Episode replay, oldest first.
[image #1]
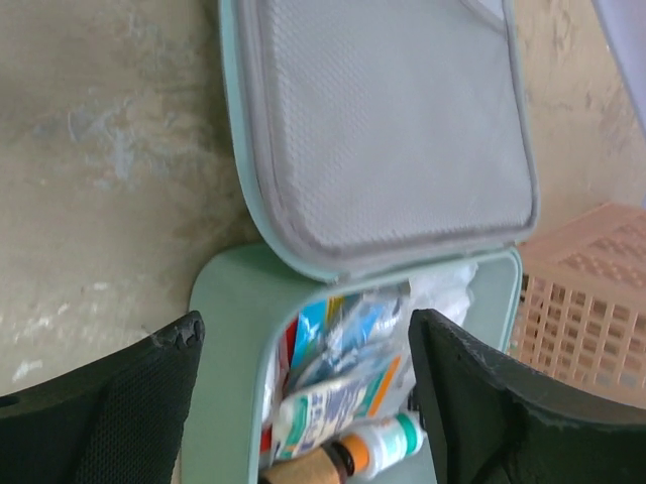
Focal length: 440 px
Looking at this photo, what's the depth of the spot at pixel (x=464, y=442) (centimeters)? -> It's about 10.2cm away.
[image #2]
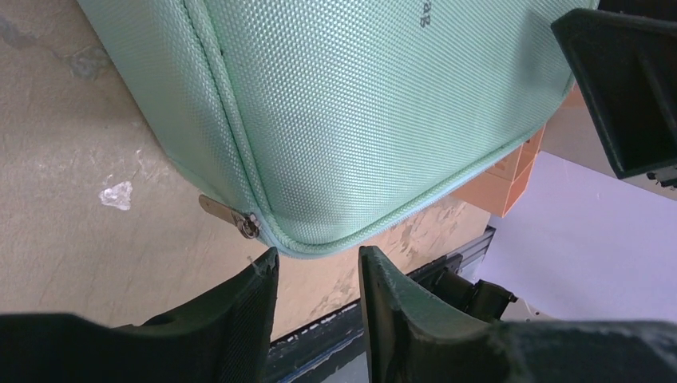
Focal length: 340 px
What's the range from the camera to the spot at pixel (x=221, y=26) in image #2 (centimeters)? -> 9.9cm.
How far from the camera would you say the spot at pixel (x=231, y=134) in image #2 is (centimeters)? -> About 12.1cm.
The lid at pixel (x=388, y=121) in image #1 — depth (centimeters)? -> I'd say 23.1cm.
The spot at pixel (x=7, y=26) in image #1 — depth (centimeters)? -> It's 17.6cm away.
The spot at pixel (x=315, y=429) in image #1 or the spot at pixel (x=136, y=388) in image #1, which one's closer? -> The spot at pixel (x=136, y=388) in image #1 is nearer.
